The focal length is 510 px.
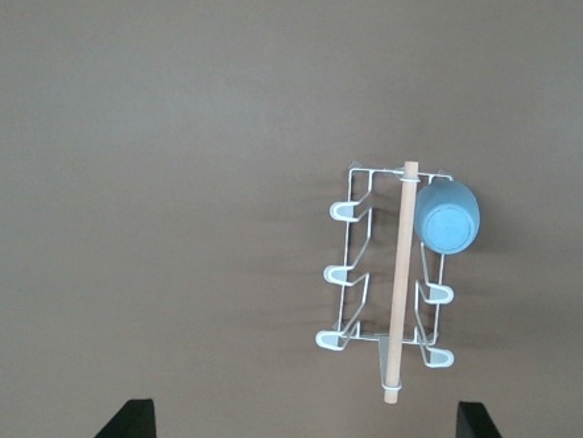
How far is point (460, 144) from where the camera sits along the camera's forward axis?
646 millimetres

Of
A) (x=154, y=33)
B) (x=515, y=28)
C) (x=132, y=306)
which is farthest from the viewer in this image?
(x=132, y=306)

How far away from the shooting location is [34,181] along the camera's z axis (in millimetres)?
745

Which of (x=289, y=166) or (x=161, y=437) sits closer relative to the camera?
(x=289, y=166)

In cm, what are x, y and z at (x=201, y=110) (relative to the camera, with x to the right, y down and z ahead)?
(-11.8, -14.4, 69.7)

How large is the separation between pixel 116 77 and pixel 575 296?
0.678 metres

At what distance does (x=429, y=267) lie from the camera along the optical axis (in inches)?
26.30

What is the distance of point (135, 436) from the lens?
0.450 feet

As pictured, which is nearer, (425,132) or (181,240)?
(425,132)

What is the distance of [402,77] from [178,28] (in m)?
0.299

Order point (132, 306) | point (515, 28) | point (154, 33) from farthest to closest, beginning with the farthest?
point (132, 306) → point (154, 33) → point (515, 28)

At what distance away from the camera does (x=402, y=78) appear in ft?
2.132

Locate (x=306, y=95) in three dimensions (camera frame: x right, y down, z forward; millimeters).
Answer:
(21, -160, 672)

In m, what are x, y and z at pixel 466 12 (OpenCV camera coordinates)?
(0.219, -0.258, 0.629)

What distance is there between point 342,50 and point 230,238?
11.33 inches

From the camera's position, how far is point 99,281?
747 mm

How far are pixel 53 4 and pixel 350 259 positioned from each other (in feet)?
1.699

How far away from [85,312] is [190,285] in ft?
0.536

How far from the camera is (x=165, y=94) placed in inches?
27.64

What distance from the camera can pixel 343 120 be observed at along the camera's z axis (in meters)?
0.668

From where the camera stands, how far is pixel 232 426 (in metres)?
0.740

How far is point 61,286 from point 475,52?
651mm

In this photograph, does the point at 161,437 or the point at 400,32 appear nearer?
the point at 400,32
